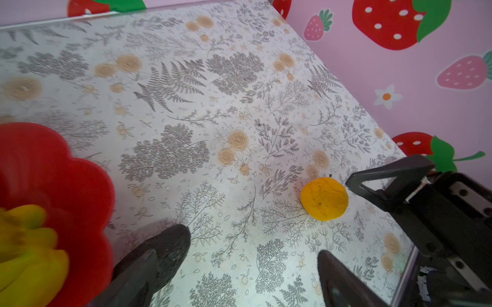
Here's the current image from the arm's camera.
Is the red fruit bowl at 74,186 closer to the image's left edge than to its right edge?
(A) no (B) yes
B
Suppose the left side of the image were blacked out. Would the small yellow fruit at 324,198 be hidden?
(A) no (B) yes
A
